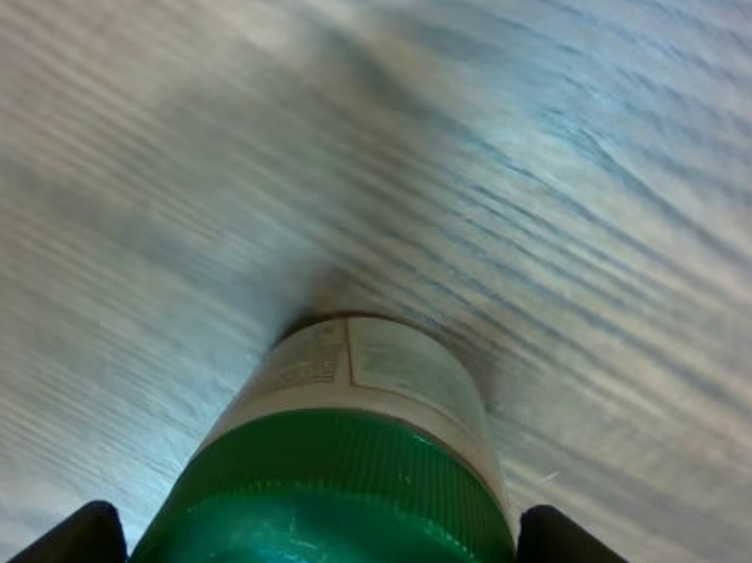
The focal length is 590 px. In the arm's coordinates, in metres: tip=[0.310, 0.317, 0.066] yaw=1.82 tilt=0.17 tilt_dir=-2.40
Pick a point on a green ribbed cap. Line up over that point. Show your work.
Green ribbed cap: at (326, 540)
Spot straight below the gripper: (326, 534)
Gap right in the picture ≈ 0.002 m
Gap up in the picture ≈ 0.011 m
Picture right, in the arm's axes = (cos(yaw), sin(yaw)) = (cos(1.82), sin(1.82)) = (-0.247, 0.969)
Picture up, in the arm's axes = (-sin(yaw), cos(yaw)) = (-0.969, -0.247)
Move = gap right · picture right + gap up · picture up = 0.002 · (-0.247, 0.969) + 0.011 · (-0.969, -0.247) = (-0.011, -0.001) m
New position = tip + move = (0.310, 0.317) + (-0.011, -0.001) = (0.299, 0.316) m
Distance to move = √((-0.011)² + (-0.001)²) = 0.011 m
Lined up before the move (within 0.02 m)? 0.011 < 0.02, so yes
